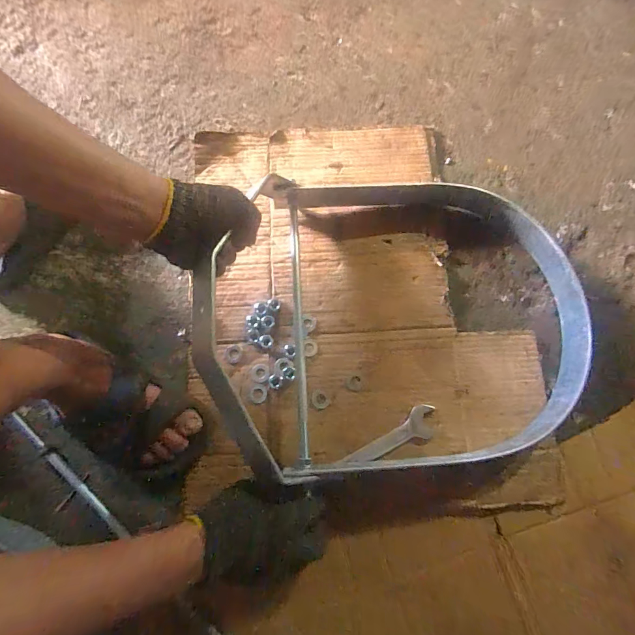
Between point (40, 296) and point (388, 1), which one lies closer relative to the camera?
point (40, 296)

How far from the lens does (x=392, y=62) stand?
0.657 meters

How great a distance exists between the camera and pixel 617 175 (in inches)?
23.44

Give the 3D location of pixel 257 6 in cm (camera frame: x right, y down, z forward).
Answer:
(-11.3, -58.0, 68.0)

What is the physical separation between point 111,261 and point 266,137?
1.041 feet

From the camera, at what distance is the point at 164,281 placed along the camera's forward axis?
0.548 m

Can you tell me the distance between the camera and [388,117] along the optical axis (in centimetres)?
62.1

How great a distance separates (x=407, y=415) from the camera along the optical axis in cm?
48.7

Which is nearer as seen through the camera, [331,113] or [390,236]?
[390,236]

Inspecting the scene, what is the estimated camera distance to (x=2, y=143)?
0.280 metres

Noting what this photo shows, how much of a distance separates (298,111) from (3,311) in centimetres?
55.8

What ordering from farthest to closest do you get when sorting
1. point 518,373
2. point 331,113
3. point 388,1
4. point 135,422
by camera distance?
point 388,1 → point 331,113 → point 518,373 → point 135,422

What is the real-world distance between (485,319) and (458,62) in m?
0.479

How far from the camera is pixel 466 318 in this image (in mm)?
530

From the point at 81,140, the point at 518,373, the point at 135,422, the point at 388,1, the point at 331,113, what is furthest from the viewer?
the point at 388,1

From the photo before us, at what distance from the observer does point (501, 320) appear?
0.527 m

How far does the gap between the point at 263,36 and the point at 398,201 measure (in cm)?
42.6

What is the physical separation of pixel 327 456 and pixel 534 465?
0.271m

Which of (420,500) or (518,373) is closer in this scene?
(420,500)

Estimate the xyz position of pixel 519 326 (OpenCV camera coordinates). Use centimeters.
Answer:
(29.0, 1.3, 52.5)

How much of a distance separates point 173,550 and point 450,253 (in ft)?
1.662

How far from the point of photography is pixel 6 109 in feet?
0.912

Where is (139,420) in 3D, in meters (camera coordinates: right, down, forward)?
(-0.222, 0.129, 0.456)
